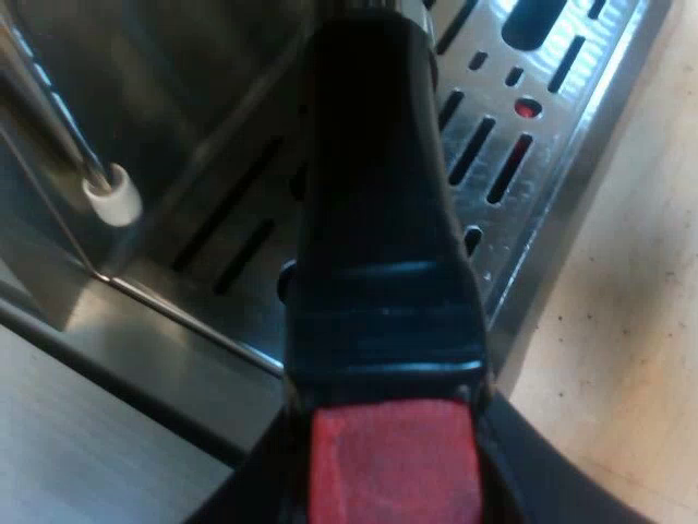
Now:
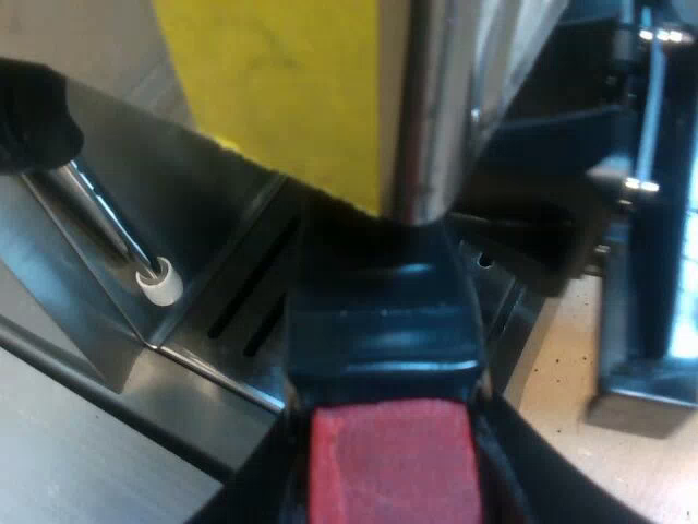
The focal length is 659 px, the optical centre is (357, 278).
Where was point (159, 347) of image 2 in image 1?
[111, 278]
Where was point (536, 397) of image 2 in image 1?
[537, 357]
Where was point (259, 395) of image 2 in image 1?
[231, 340]
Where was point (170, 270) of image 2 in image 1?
[126, 180]
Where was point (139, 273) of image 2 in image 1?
[87, 182]
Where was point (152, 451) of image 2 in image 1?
[100, 401]
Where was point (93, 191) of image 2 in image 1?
[30, 60]
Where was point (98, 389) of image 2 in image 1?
[36, 325]
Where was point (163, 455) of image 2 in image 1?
[113, 406]
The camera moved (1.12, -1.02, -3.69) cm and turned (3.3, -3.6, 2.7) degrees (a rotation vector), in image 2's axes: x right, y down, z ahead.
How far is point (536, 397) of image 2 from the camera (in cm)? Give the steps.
Match in image 1: (537, 357)
Lens distortion: small
Corrected for the turn = (537, 357) rotated by (-3.3, 3.6, -2.7) degrees = (589, 388)
Parallax in x = 589 - 536 = 53 px
Pixels from centre = 589 - 357 = 232 px
Depth = (focal length · move right - pixels from centre · move ahead) / parallax = (659 · 1.12 - 232 · (-3.69)) / 53 = (738.08 - (-856.08)) / 53 = 1594.16 / 53 = 30.1 cm
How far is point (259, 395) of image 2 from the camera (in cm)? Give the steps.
Match in image 1: (231, 340)
Lens distortion: small
Corrected for the turn = (231, 340) rotated by (-3.3, 3.6, -2.7) degrees = (277, 383)
Parallax in x = 277 - 259 = 18 px
Pixels from centre = 277 - 357 = -80 px
Depth = (focal length · move right - pixels from centre · move ahead) / parallax = (659 · 1.12 - (-80) · (-3.69)) / 18 = (738.08 - 295.2) / 18 = 442.88 / 18 = 24.6 cm
